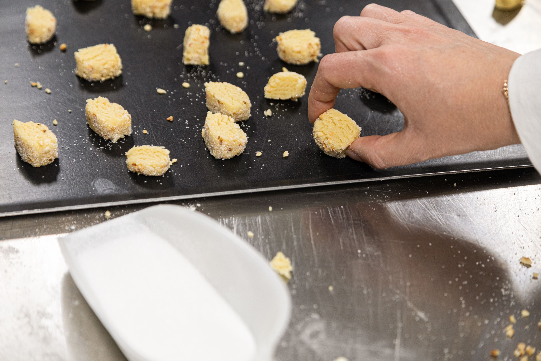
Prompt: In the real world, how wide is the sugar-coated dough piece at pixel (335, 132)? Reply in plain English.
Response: The sugar-coated dough piece at pixel (335, 132): about 25 mm.

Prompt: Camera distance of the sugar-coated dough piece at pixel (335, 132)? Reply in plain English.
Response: It's 339 mm away.

